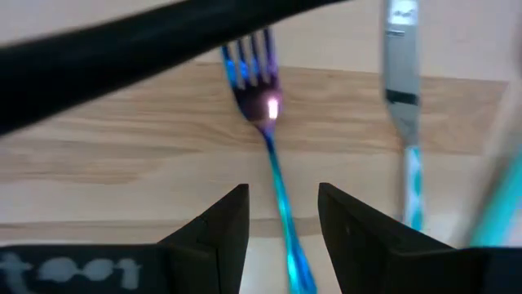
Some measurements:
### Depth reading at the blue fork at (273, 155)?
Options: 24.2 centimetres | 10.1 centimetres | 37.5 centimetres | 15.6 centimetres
15.6 centimetres

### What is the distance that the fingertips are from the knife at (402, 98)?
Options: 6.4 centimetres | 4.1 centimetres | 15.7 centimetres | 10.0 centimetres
10.0 centimetres

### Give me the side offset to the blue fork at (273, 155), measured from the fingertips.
0.4 centimetres to the left

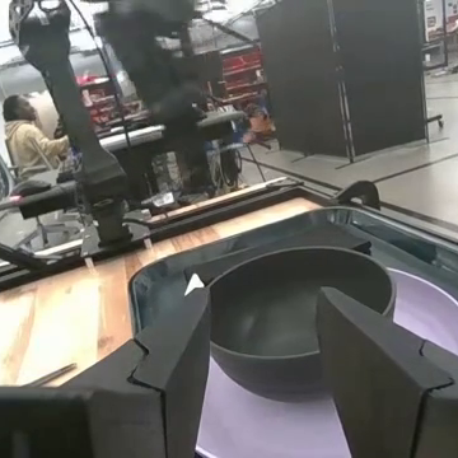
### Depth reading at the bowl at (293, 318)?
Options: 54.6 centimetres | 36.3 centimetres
36.3 centimetres

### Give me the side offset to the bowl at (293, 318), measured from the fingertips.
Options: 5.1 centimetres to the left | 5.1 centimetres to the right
5.1 centimetres to the right

